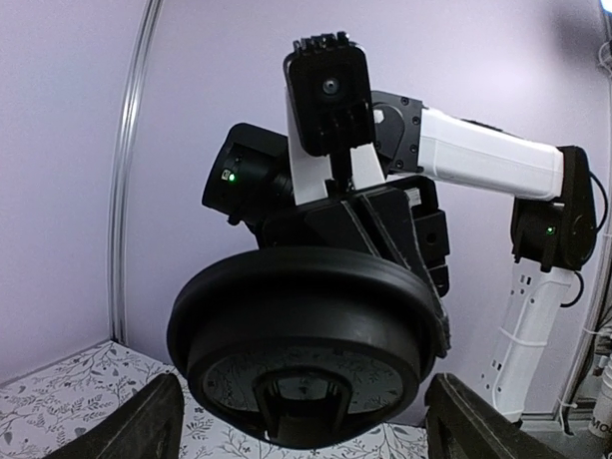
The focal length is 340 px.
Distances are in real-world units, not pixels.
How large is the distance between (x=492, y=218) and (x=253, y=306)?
578mm

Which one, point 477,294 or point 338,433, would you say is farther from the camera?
point 477,294

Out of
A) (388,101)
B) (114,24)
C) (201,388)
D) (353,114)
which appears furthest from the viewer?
(114,24)

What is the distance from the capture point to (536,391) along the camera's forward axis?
1.710 feet

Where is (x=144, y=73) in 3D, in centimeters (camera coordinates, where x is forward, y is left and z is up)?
(69.4, 38.8, 37.3)

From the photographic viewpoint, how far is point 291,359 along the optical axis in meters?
0.08

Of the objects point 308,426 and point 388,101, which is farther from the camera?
point 388,101

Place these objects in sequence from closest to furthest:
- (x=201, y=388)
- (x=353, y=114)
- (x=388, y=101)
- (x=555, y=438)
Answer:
(x=201, y=388), (x=353, y=114), (x=388, y=101), (x=555, y=438)

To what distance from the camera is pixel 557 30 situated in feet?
1.53

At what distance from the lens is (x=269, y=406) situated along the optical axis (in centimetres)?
9.5

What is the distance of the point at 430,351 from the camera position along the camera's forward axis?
9.1 cm

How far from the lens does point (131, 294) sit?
29.04 inches

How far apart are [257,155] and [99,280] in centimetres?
65.7

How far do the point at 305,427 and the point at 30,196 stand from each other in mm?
649

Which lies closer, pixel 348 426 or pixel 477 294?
pixel 348 426

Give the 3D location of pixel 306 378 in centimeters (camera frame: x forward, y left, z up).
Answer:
(8.6, 0.0, -4.0)

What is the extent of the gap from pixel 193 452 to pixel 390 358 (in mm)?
476

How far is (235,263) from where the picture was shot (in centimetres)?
8.0

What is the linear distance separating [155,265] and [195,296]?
705 millimetres

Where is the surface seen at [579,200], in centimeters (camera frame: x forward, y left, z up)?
(26.2, -27.2, 2.8)

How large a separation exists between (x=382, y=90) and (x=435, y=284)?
1.614 ft

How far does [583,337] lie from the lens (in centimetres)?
48.3

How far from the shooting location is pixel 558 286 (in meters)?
0.29
